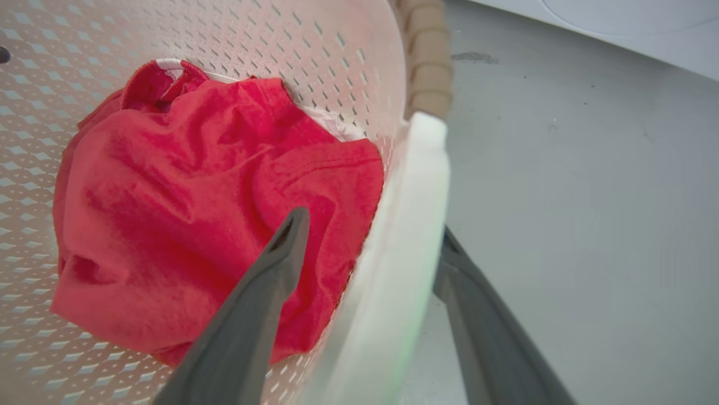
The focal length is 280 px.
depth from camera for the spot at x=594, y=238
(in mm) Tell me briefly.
From where the picture was taken, the spot at x=594, y=238 is about 225 mm away.
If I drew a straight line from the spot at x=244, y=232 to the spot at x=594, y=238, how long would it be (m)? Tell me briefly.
Measured in 3D, the distance from the spot at x=244, y=232 to the spot at x=594, y=238 is 0.274 m.
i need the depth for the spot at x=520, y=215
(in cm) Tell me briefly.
The distance from the camera to the spot at x=520, y=215 is 23.2 cm.
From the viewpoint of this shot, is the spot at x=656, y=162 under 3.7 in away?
No
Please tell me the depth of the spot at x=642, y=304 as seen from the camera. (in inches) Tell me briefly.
Seen from the camera, the spot at x=642, y=304 lies at a depth of 8.4 in.
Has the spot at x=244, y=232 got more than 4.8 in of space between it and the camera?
Yes
